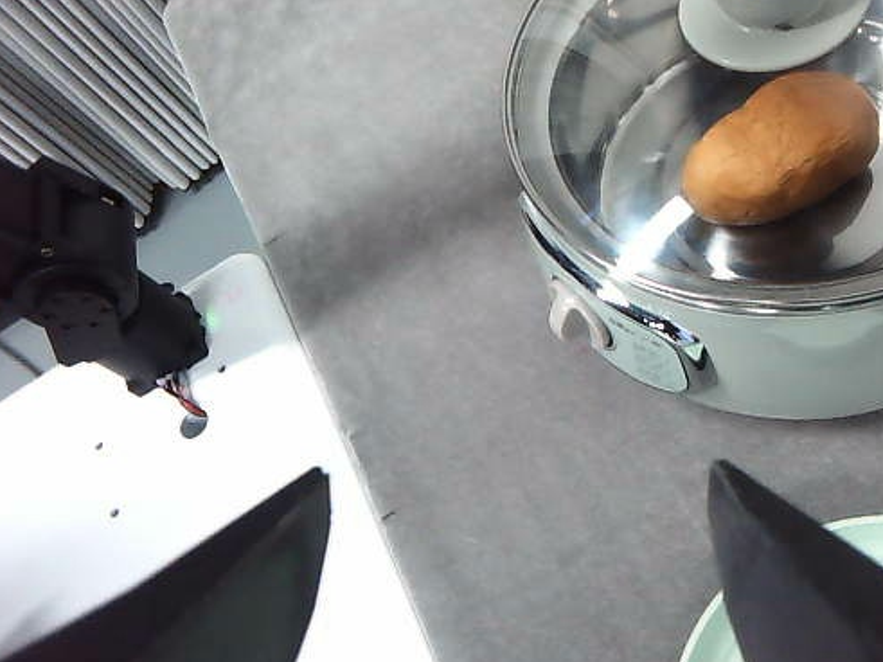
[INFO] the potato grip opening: 2.2 inches
